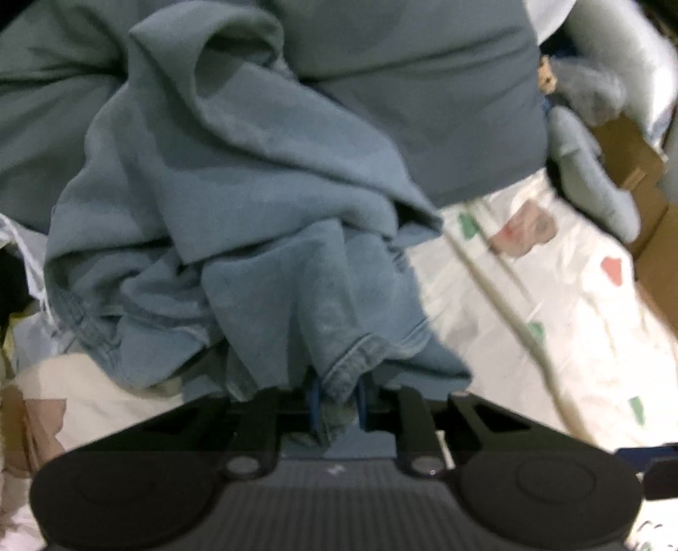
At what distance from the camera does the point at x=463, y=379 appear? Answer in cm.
Approximately 25.6 cm.

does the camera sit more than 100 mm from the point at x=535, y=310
Yes.

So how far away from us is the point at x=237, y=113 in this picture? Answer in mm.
Approximately 183 mm.

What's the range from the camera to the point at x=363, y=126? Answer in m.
Approximately 0.273 m.

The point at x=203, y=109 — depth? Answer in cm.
Approximately 15.9 cm.

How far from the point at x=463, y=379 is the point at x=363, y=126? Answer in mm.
Approximately 257 mm.

